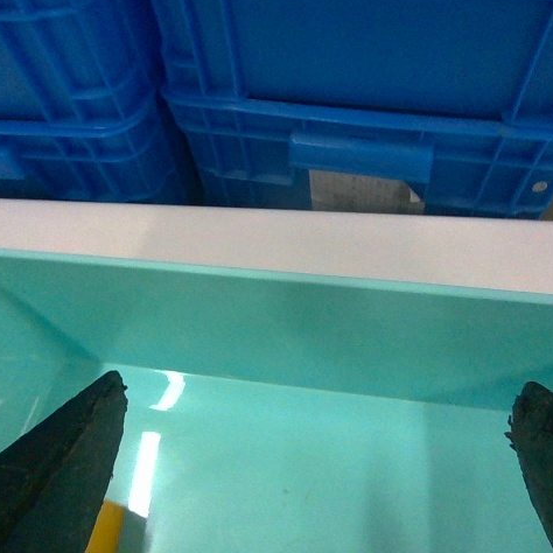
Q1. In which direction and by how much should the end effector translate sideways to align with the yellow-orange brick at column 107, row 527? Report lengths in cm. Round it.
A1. Left 9 cm.

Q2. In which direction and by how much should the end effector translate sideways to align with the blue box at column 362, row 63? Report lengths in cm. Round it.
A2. Right 4 cm.

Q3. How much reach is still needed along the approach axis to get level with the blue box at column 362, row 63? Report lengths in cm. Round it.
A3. 26 cm.

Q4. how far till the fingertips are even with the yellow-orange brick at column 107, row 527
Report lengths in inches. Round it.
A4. 2 in.

